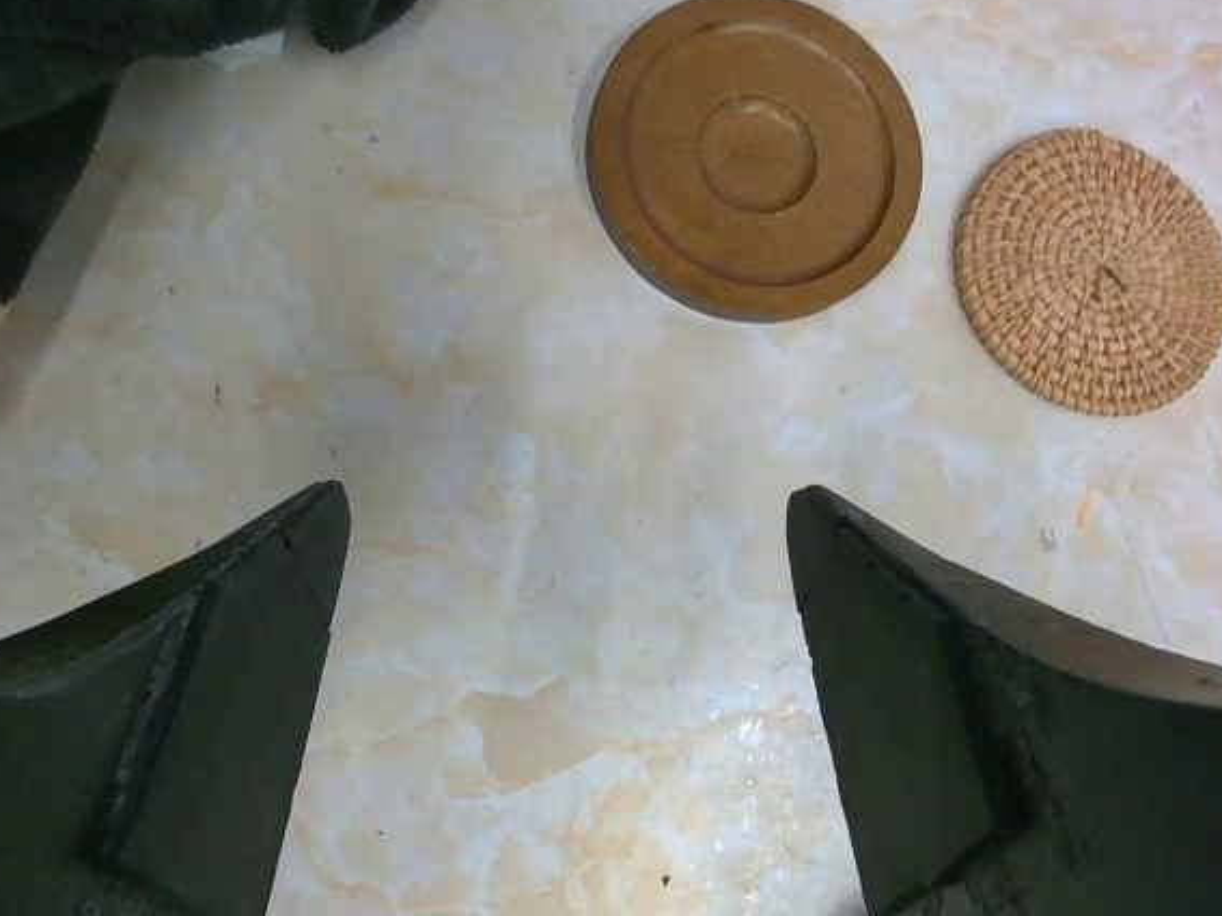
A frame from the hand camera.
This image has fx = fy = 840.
Ignore everything else; how wide is the woven coaster? I need it in mm. Tell me briefly. The woven coaster: about 101 millimeters.
Find the depth of the woven coaster. I need it in mm. Tell me briefly. Depth: 280 millimeters.
